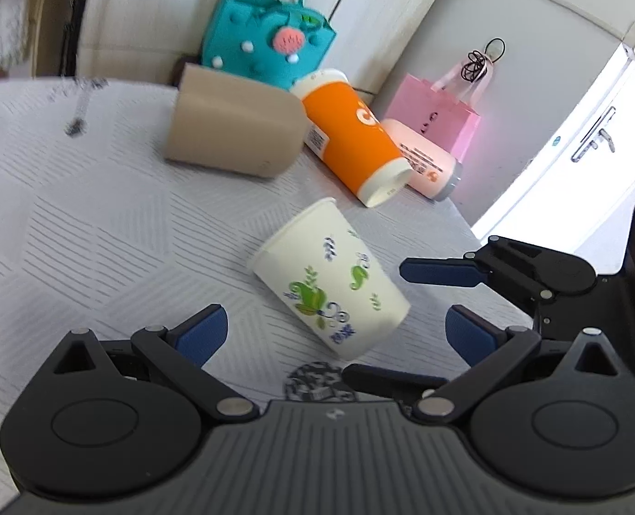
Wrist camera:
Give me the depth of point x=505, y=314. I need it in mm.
326
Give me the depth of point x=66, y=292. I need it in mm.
152
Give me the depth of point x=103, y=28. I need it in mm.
595
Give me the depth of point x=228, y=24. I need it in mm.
606
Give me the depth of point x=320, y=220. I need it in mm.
181
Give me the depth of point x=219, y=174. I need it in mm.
267
